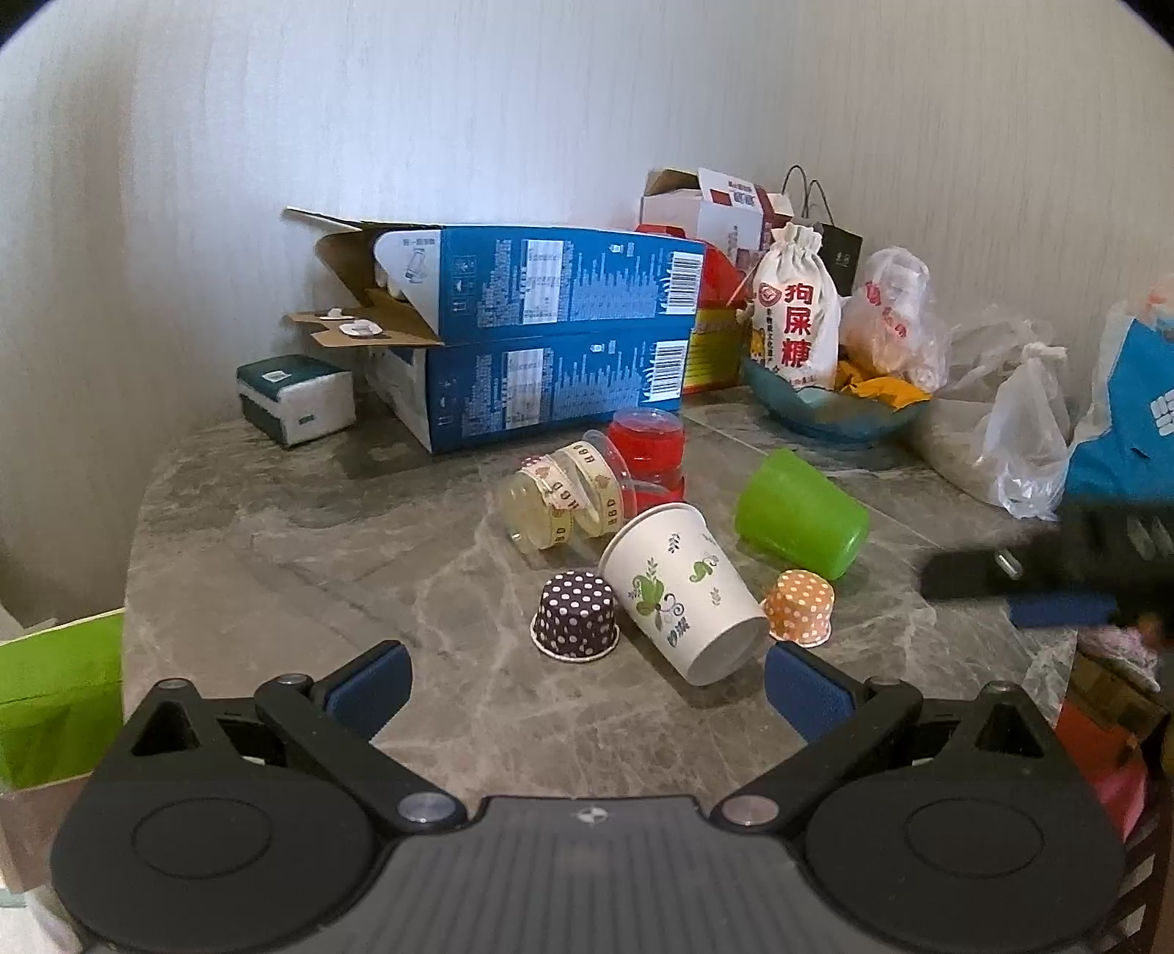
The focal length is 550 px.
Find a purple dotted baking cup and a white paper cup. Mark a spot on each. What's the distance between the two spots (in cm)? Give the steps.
Purple dotted baking cup: at (577, 617), depth: about 28.1 cm
White paper cup: at (681, 591), depth: about 26.5 cm
Gap in the image plane: about 5.4 cm
Depth gap = 28.1 - 26.5 = 1.6 cm
Distance = sqrt(gap in the image plane^2 + depth gap^2) = sqrt(5.4^2 + 1.6^2) = 5.6 cm
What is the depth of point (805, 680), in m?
0.118
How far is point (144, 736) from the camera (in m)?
0.063
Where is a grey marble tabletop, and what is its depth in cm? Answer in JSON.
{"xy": [294, 558], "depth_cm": 34.3}
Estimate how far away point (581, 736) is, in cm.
24.8
